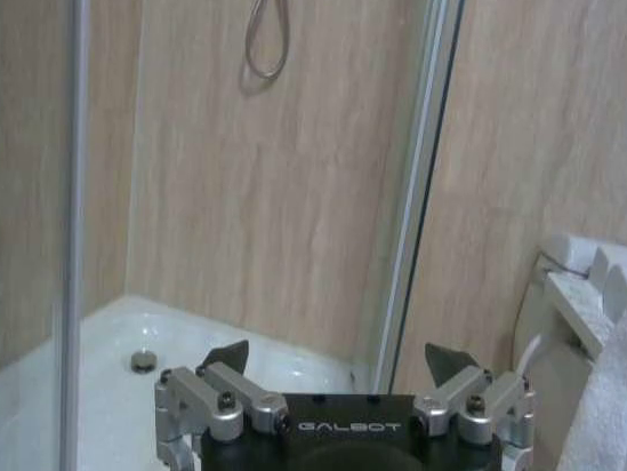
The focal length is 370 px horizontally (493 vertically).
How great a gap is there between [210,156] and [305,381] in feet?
1.926

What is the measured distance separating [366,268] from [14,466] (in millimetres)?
874

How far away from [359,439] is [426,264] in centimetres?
102.9

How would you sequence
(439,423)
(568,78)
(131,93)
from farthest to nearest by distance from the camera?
(131,93), (568,78), (439,423)

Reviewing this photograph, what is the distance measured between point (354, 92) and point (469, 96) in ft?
1.077

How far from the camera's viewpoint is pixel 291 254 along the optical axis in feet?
3.790

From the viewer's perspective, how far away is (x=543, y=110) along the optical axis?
102.8 cm

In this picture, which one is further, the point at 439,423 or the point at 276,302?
the point at 276,302

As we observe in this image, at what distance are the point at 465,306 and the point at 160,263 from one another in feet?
3.163

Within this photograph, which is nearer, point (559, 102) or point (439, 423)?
point (439, 423)

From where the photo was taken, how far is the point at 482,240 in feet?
3.576

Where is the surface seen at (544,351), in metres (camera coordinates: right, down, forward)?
(0.544, 0.204, 0.865)

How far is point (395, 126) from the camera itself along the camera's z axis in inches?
39.36

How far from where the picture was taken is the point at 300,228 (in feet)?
3.747

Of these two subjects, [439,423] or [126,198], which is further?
[126,198]

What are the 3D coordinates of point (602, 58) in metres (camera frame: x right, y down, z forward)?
(0.792, -0.362, 0.994)

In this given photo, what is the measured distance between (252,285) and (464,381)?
106.6 cm

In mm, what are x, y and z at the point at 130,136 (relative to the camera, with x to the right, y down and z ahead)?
(-568, -232, 1160)

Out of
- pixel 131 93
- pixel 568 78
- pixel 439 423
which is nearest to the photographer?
pixel 439 423

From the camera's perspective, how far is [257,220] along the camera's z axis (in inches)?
45.52

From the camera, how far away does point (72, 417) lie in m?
0.427

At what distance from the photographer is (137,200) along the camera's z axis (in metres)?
1.195

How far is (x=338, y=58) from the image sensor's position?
1.071 meters
